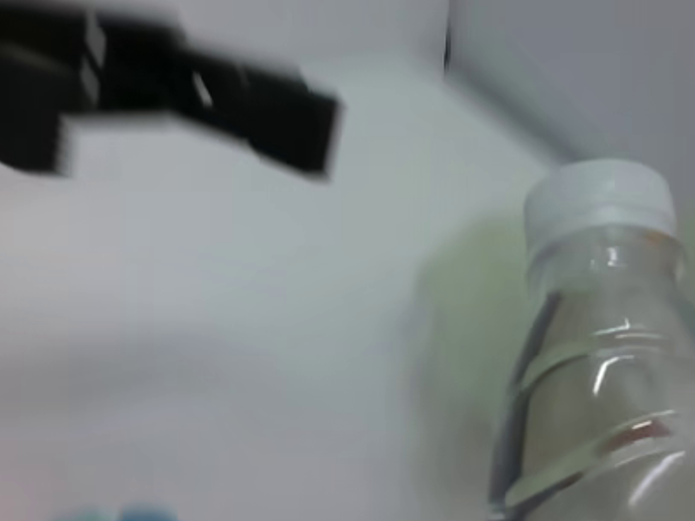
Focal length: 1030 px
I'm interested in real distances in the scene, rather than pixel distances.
[request] What distance separates the spot at (306, 154) from the spot at (391, 99)?
[reply] 43.5 cm
[request] What depth does the camera see the spot at (419, 40) at?
[reply] 86.5 cm
[request] What's the depth to the spot at (391, 99)?
[reply] 78.6 cm
[request] Can you see whether the spot at (306, 154) or the spot at (487, 364) is farther from the camera?
[reply] the spot at (487, 364)
[request] Is the spot at (304, 149) located more distant from the camera compared to the spot at (670, 31)? (Y/N)
[reply] N
[request] Can you tell how far the spot at (477, 93) is from the camera?
[reply] 82.3 cm
